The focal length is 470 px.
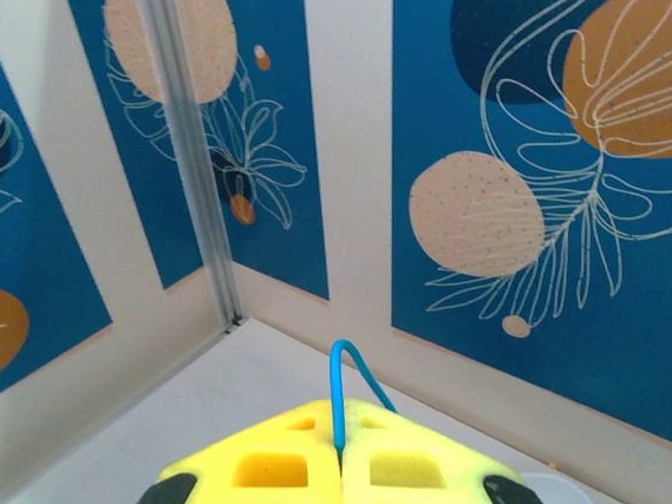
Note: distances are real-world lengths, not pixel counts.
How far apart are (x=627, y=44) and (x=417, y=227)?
0.306m

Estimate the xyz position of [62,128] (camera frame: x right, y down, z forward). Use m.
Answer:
(-0.388, -0.175, 0.650)

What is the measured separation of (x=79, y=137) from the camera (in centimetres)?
67.3

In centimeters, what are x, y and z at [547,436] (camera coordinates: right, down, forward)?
(30.3, 26.4, 65.9)

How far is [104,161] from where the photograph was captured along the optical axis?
28.11 inches

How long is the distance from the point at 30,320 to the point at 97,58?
39.9 centimetres

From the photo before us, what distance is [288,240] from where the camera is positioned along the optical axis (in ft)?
2.647

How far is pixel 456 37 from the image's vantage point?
484 millimetres

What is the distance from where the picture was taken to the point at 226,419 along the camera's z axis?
0.769 m

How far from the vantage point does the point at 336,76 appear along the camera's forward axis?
59.3 cm

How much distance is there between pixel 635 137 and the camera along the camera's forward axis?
42.8 centimetres

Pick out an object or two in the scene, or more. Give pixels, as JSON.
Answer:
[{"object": "blue cable", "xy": [338, 383]}]

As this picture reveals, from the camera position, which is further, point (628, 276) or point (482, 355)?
point (482, 355)

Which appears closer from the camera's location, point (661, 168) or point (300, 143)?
point (661, 168)

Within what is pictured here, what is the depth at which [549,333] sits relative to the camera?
58.0cm

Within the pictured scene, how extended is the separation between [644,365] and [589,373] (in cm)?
6.4

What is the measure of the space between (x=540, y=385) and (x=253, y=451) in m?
0.644

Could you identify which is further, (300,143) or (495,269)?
(300,143)
